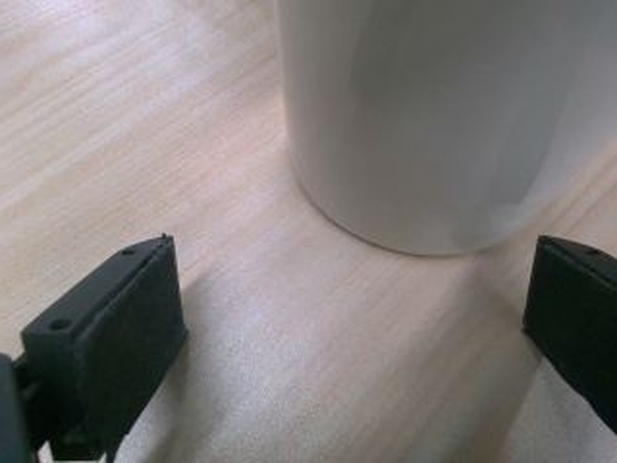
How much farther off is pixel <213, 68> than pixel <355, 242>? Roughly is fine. Pixel <213, 68> is farther by 31 mm.
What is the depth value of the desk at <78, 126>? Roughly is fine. About 133 mm from the camera.
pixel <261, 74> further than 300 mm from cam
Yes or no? no
